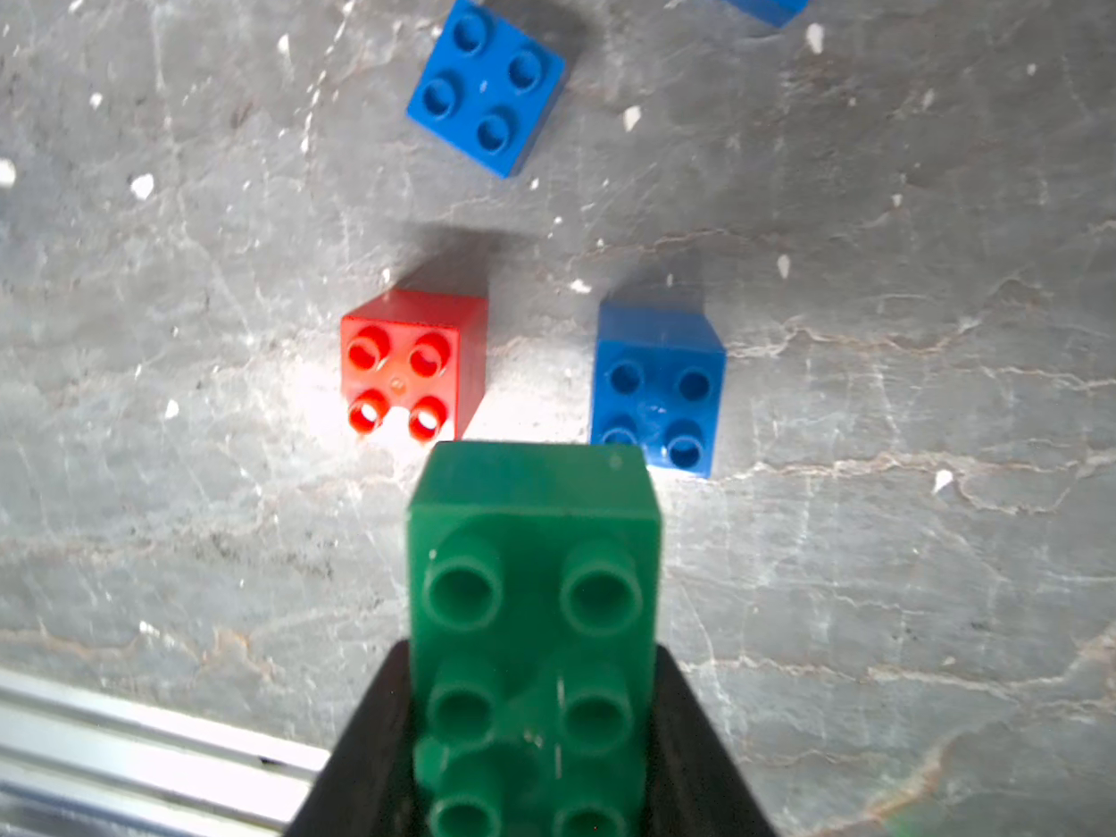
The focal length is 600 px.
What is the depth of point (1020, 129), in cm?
15.8
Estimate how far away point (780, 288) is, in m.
0.176
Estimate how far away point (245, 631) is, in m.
0.232
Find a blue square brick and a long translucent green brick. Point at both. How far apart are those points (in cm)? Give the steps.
Blue square brick: pixel (659, 347), depth: about 14.8 cm
Long translucent green brick: pixel (534, 526), depth: about 6.9 cm
Difference across the image: about 3.5 cm
Depth difference = 14.8 - 6.9 = 7.9 cm
Distance = sqrt(difference across the image^2 + depth difference^2) = sqrt(3.5^2 + 7.9^2) = 8.6 cm
